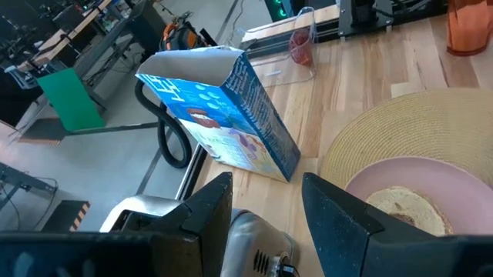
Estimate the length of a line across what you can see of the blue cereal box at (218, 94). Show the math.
Real span ≈ 29.9 cm
Endpoints: (177, 50), (292, 174)
Span in the image = √((292 − 177)² + (174 − 50)²) = 169 px
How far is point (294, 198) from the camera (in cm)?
46.3
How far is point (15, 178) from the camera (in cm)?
260.1
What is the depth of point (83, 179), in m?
2.600
